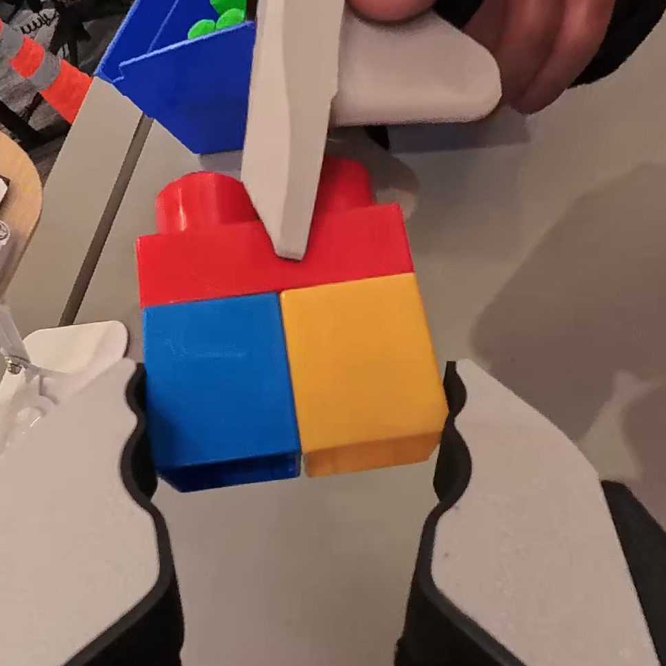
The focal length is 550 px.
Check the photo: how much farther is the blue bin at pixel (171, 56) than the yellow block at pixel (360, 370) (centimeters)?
28.6 cm
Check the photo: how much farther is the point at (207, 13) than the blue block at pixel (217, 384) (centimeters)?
41.2 cm
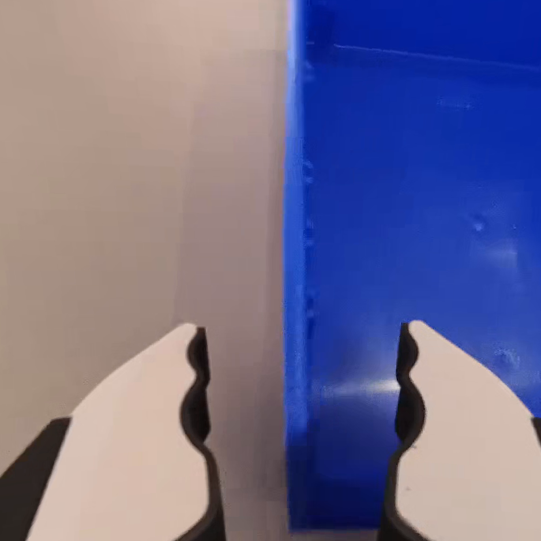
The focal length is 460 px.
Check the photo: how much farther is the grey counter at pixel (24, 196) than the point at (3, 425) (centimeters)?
6.1 cm
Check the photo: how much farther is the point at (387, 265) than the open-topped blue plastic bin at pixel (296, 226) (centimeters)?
10.7 cm
